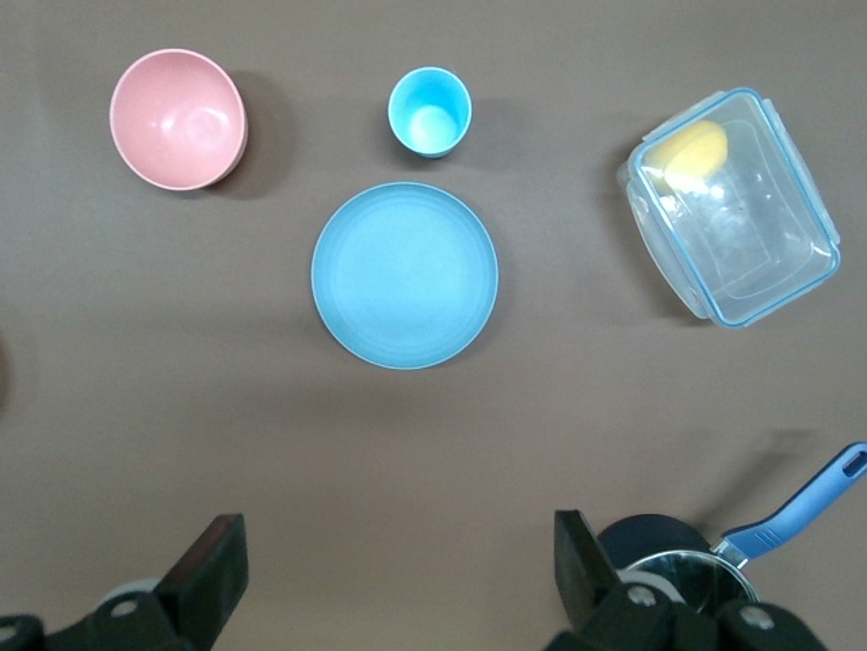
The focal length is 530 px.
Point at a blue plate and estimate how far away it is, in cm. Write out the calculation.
Position in the image: (404, 274)
Opposite edges: (312, 275), (497, 275)
Size in the image = 497 − 312 = 185 px
Real size ≈ 20.3 cm
Distance = focal length × real size ÷ size in the image = 530 × 20.3 ÷ 185 = 58.2 cm
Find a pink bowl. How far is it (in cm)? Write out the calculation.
Position in the image: (179, 121)
Opposite edges: (178, 49), (178, 189)
Size in the image = 189 − 49 = 140 px
Real size ≈ 13.5 cm
Distance = focal length × real size ÷ size in the image = 530 × 13.5 ÷ 140 = 51.1 cm
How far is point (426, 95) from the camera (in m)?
0.53
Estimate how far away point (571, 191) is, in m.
0.56
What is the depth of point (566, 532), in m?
0.13
